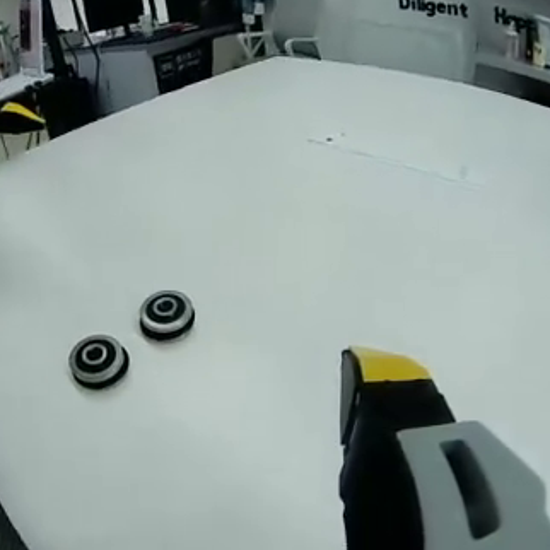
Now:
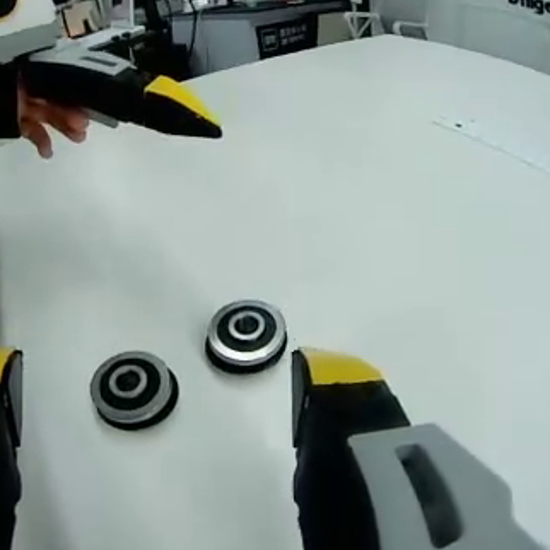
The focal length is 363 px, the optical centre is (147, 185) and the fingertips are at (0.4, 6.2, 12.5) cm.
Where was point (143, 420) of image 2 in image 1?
[107, 379]
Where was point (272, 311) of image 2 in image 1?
[181, 296]
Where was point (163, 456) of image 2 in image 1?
[125, 405]
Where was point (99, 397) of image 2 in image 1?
[76, 366]
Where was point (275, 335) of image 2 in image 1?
[185, 311]
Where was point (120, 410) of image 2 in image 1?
[90, 373]
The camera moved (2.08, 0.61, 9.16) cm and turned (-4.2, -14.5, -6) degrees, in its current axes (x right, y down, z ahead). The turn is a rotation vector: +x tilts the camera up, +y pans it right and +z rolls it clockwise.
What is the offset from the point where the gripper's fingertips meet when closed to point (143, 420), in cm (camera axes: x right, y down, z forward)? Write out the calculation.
Same point in image 1: (107, 379)
Lens distortion: too large to triangulate
Estimated depth ≈ 14.2 cm
Right of the camera ≈ -0.2 cm
Down from the camera ≈ 10.9 cm
Offset = (right, down, depth) - fingertips = (-0.2, 10.9, 14.2) - (0.4, 6.2, 12.5) = (-0.6, 4.7, 1.7) cm
Between the fingers? no
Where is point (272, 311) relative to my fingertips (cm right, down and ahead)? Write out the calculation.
Same point in image 1: (181, 296)
Lens distortion: too large to triangulate
Estimated depth ≈ 17.6 cm
Right of the camera ≈ 6.6 cm
Down from the camera ≈ 6.7 cm
Offset = (right, down, depth) - fingertips = (6.6, 6.7, 17.6) - (0.4, 6.2, 12.5) = (6.2, 0.5, 5.1) cm
Between the fingers? no
